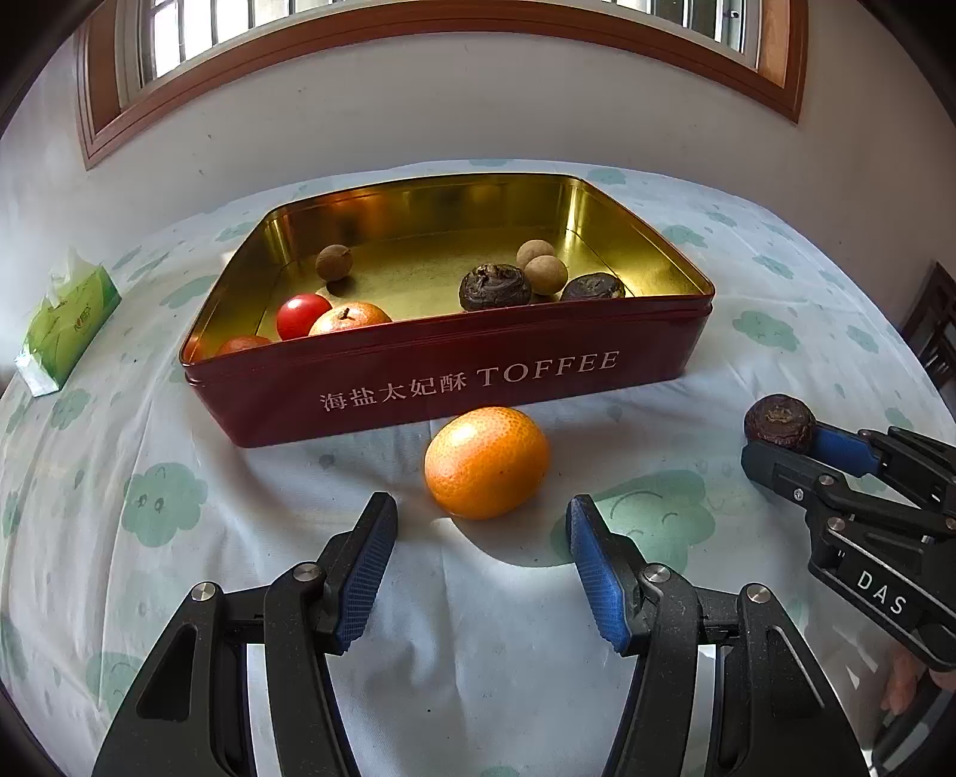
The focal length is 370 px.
the orange at pixel (x=486, y=462)_width:
40 mm.
the orange at pixel (x=486, y=462) camera depth:
111 mm.
